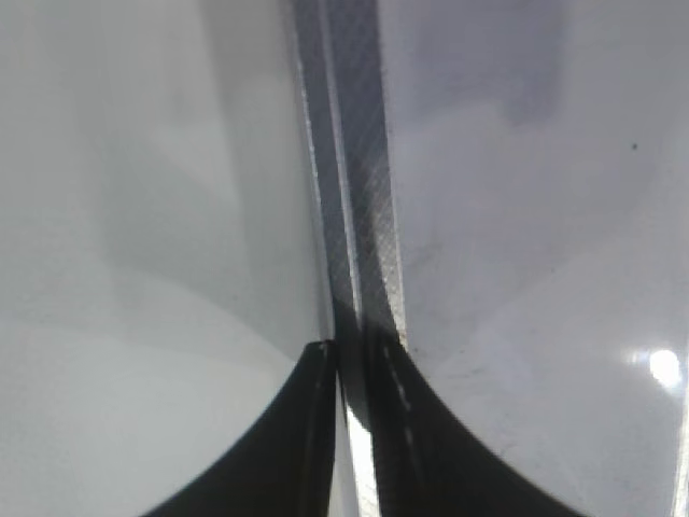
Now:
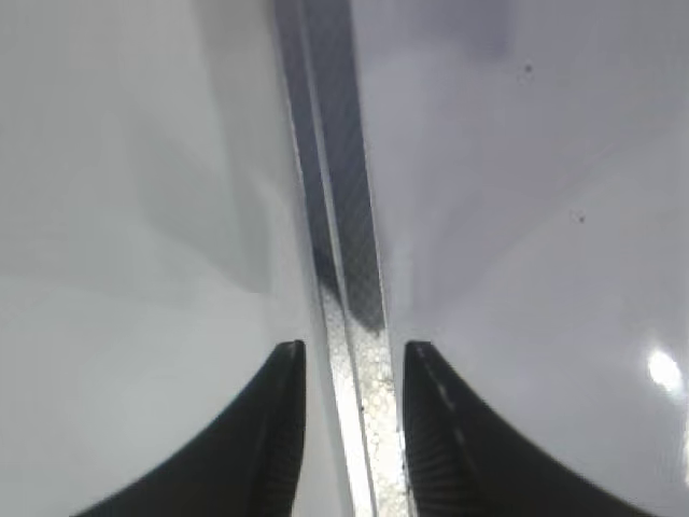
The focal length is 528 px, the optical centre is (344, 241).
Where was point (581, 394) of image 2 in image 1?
[624, 356]
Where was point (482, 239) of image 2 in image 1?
[518, 167]
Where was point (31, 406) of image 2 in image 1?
out of view
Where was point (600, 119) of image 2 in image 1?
[663, 20]
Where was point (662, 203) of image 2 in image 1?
out of view
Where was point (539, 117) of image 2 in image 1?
[592, 15]
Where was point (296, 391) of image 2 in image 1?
on the gripper
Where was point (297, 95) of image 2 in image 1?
out of view
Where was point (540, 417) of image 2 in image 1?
[576, 382]
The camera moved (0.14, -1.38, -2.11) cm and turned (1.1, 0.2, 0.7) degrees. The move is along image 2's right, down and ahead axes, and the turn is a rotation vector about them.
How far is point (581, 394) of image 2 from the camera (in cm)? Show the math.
Match in image 1: (624, 356)
Lens distortion: small
Without the rotation = (624, 356) rotated by (-1.1, -0.2, -0.7) degrees = (624, 363)
Disparity in x = 624 − 581 = 43 px
Pixels from centre = 624 − 344 = 280 px
Depth = (focal length × move right − pixels from centre × move ahead) ÷ disparity = (528 × 0.14 − 280 × (-2.11)) ÷ 43 = (73.92 − (-590.8)) ÷ 43 = 664.72 ÷ 43 = 15.5 cm
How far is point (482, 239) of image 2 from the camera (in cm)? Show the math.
Match in image 1: (518, 167)
Lens distortion: small
Without the rotation = (518, 167) rotated by (-1.1, -0.2, -0.7) degrees = (515, 175)
Disparity in y = 175 − 239 = -64 px
Pixels from centre = 175 − 241 = -66 px
Depth = (focal length × move down − pixels from centre × move ahead) ÷ disparity = (528 × (-1.38) − (-66) × (-2.11)) ÷ (-64) = (-728.64 − 139.26) ÷ (-64) = -867.9 ÷ (-64) = 13.6 cm
